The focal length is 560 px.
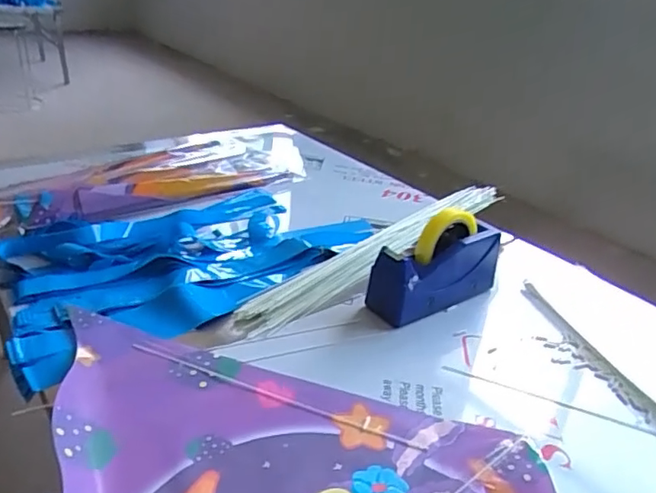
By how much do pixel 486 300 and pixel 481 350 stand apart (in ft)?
0.418

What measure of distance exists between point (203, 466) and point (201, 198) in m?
0.626

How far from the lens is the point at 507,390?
65.0 centimetres

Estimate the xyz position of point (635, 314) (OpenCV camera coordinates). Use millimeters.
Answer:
(460, 102, 830)

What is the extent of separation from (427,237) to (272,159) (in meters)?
0.582

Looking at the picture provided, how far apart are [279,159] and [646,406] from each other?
85.9 centimetres

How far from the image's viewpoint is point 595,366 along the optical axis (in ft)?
2.309

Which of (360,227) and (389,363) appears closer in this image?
(389,363)

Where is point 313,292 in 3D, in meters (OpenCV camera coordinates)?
(-0.021, 0.066, 0.795)

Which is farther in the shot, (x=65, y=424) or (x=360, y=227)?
(x=360, y=227)

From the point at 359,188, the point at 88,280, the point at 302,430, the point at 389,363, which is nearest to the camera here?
the point at 302,430

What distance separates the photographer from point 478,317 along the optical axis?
2.568ft

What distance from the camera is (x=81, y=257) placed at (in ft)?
2.690

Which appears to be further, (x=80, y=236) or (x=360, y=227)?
(x=360, y=227)

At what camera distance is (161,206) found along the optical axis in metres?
1.010

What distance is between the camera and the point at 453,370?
0.685 meters

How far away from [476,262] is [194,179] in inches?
23.00

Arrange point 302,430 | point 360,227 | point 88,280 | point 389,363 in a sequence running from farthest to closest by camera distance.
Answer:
point 360,227, point 88,280, point 389,363, point 302,430

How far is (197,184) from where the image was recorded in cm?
108.2

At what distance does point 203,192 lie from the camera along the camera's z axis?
1074 mm

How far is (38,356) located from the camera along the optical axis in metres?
0.639

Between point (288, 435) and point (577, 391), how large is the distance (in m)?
0.348

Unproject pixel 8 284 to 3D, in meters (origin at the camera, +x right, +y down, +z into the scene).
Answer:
(-0.452, 0.053, 0.789)
